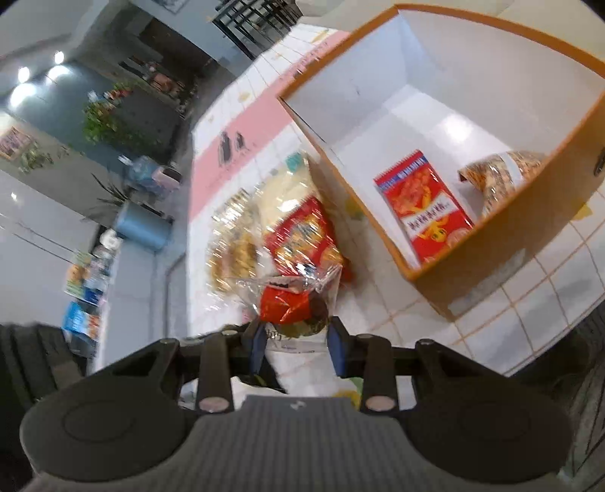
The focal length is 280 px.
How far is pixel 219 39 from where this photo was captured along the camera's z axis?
3.601 meters

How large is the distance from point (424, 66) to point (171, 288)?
5.176 ft

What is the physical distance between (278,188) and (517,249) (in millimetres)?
299

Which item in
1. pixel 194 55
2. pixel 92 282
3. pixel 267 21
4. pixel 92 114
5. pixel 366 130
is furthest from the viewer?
pixel 194 55

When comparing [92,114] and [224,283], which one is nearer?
[224,283]

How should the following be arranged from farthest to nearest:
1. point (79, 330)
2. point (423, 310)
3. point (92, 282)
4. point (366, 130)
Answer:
point (92, 282) > point (79, 330) > point (366, 130) > point (423, 310)

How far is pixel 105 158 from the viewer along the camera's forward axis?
2.259 meters

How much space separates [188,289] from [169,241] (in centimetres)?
150.9

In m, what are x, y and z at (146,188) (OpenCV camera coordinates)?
(-1.504, -0.677, 2.484)

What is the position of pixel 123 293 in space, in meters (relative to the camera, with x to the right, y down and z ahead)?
(-1.100, 0.233, 1.536)

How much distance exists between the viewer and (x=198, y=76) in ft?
14.827

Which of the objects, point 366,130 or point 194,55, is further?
point 194,55

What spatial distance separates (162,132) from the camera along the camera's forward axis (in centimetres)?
294.3

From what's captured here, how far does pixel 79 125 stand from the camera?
2.112 meters

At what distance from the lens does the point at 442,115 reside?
0.266m

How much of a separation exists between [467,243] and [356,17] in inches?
30.75

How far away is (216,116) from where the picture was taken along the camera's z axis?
34.23 inches

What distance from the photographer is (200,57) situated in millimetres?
4163

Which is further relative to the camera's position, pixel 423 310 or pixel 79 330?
pixel 79 330

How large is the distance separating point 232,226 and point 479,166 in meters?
0.342

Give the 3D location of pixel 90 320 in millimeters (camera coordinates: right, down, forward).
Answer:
(-1312, 404, 1410)

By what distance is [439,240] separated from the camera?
0.220 metres

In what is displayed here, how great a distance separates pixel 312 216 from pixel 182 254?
1.469 metres
